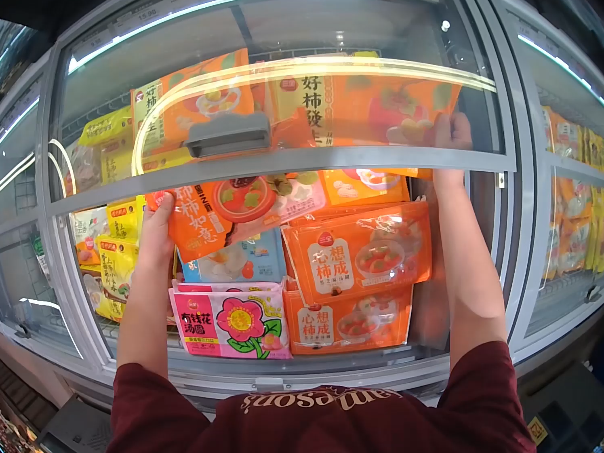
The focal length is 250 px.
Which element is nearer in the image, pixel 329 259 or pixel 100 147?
pixel 329 259

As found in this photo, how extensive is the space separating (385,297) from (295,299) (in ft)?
0.60

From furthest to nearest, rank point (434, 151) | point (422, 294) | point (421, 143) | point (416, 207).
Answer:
1. point (422, 294)
2. point (416, 207)
3. point (421, 143)
4. point (434, 151)

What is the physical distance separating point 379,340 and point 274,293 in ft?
0.83

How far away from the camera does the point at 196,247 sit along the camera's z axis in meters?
0.38

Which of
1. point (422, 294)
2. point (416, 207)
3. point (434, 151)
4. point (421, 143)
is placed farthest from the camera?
point (422, 294)

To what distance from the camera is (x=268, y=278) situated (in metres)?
0.51

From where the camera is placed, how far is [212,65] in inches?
14.71

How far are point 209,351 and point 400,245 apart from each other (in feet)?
1.55

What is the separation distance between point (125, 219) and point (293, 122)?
0.52 metres

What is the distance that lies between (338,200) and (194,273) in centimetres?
34.7

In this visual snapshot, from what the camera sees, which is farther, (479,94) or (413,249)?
(413,249)

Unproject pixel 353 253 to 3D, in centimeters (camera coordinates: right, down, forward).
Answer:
(9.1, 4.7, 43.4)

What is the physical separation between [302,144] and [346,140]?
71 mm

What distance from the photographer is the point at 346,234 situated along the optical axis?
43.0 cm

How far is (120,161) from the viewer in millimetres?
513

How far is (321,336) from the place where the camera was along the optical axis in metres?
0.49

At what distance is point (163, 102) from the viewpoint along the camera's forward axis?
1.300 feet

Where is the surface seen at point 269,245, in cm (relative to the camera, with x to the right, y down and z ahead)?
(-6.5, 3.7, 49.4)

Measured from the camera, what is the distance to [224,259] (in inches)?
19.88

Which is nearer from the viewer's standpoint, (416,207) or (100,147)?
(416,207)

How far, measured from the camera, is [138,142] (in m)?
0.41

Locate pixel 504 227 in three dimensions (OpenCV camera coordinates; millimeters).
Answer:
(278, -4, 259)
